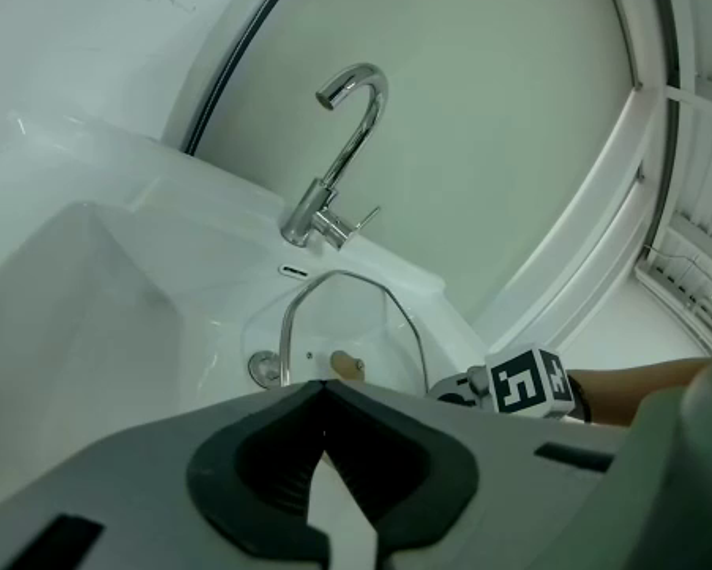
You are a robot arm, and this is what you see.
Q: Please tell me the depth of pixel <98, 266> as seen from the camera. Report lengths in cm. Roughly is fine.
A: The camera is 18 cm from pixel <98, 266>.
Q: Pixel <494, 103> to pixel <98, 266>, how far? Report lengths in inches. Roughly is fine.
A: Close to 38 in.
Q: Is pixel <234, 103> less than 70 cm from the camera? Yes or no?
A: Yes
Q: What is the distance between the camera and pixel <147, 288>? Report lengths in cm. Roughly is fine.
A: That's 24 cm.
